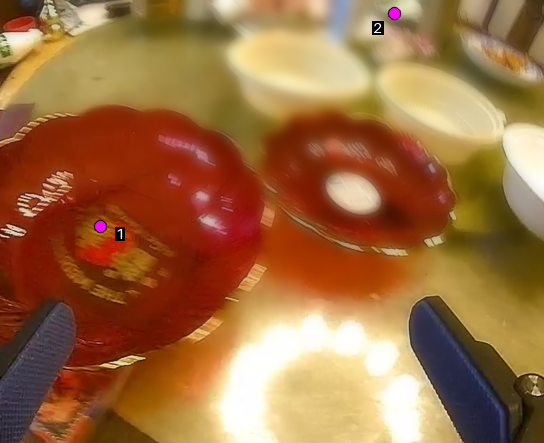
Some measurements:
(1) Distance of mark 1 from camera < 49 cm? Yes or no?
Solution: yes
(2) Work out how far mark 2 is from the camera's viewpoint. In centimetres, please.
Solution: Relative to the camera, mark 2 sits at a depth of 68.5 cm.
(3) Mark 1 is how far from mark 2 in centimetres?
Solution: A string stretched from mark 2 to mark 1 would measure 69.9 cm.
